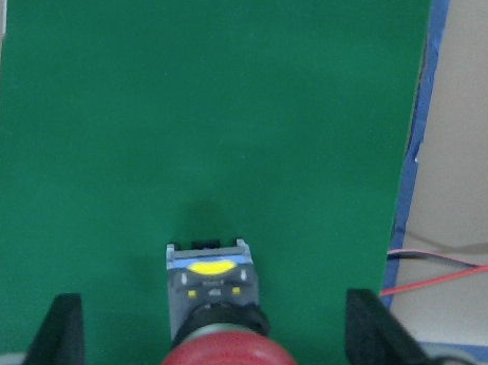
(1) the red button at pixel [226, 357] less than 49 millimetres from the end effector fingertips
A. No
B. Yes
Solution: B.
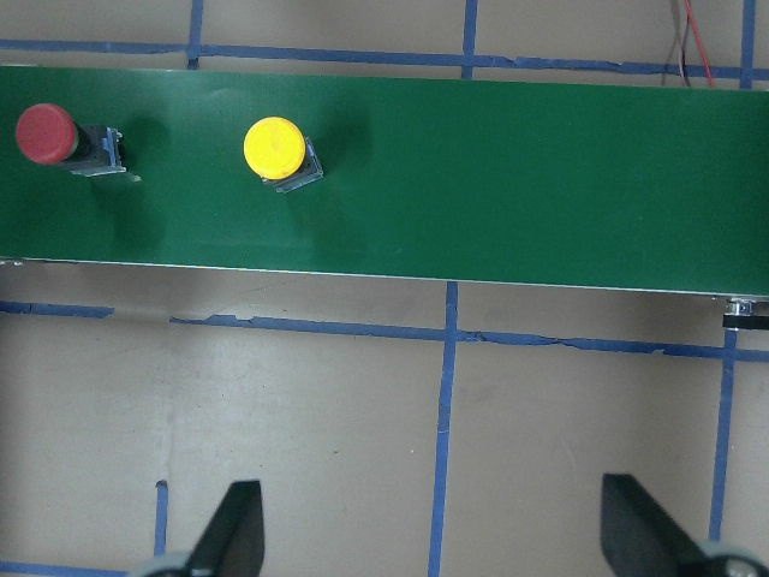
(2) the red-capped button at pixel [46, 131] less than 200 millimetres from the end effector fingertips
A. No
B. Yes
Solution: A.
